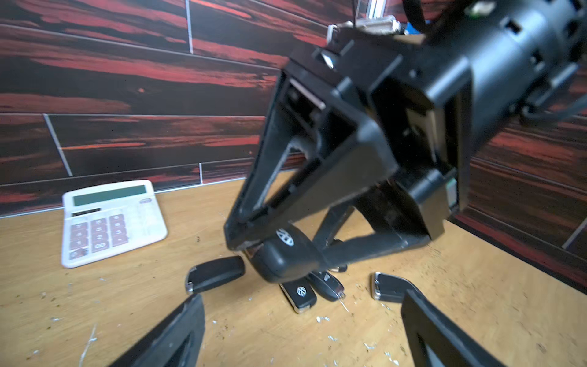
[INFO] end effector tip to the car key seen at (298, 292) distance: 7.7 inches.
